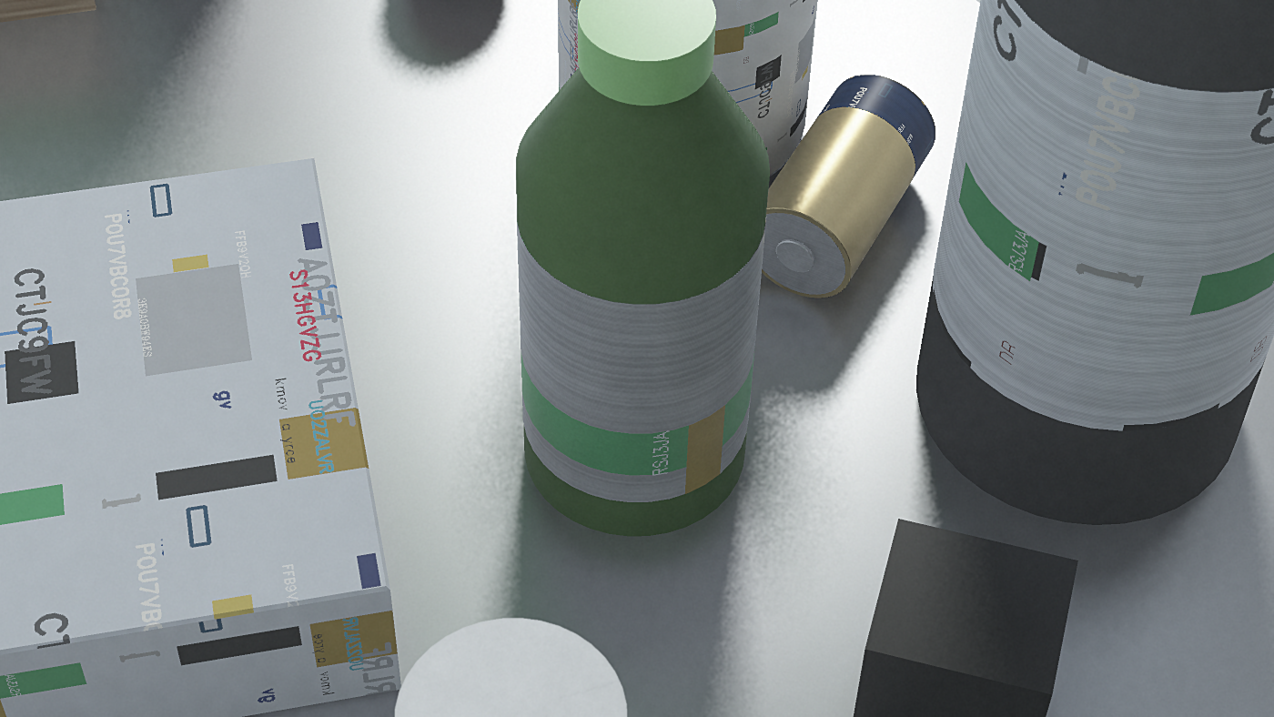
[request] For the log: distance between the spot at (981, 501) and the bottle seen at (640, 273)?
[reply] 0.138 metres
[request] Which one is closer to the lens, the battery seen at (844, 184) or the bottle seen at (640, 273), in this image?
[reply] The nearer one is the bottle.
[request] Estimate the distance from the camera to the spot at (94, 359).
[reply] It's 0.576 metres away.
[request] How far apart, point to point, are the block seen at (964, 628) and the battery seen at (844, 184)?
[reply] The distance is about 0.154 metres.
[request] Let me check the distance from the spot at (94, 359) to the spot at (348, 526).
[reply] My estimate is 0.084 metres.
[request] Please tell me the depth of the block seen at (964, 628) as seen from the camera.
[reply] It's about 0.531 metres away.
